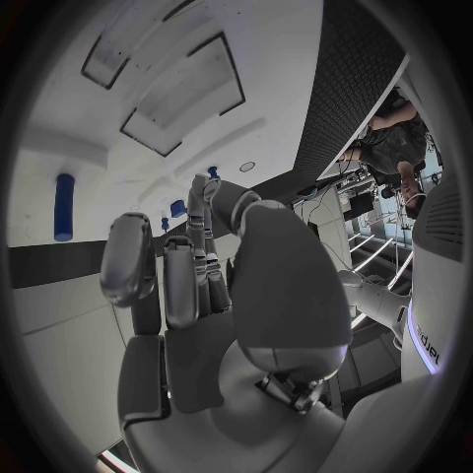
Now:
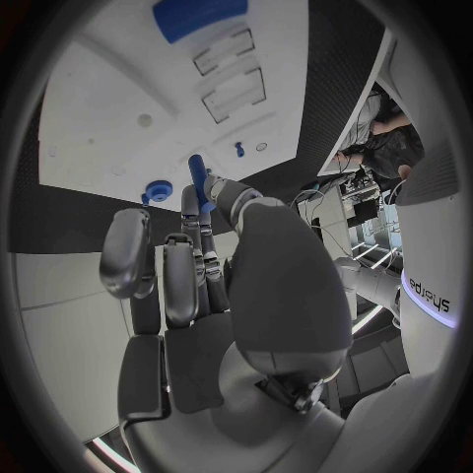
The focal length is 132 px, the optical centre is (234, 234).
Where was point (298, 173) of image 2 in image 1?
[294, 182]
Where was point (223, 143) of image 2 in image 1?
[190, 172]
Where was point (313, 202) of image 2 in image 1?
[310, 201]
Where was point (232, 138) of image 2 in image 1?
[198, 166]
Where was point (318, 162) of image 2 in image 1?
[319, 169]
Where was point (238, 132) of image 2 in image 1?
[210, 156]
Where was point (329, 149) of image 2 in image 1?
[333, 156]
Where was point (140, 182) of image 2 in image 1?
[103, 225]
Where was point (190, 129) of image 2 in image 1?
[137, 166]
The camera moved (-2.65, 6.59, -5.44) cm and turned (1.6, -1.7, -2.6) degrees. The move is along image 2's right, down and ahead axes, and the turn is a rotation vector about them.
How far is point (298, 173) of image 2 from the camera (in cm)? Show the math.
Match in image 1: (294, 182)
Lens distortion: too large to triangulate
Depth by eye: about 42.9 cm
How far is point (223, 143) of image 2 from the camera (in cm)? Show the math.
Match in image 1: (190, 172)
Lens distortion: too large to triangulate
Depth by eye: about 20.1 cm
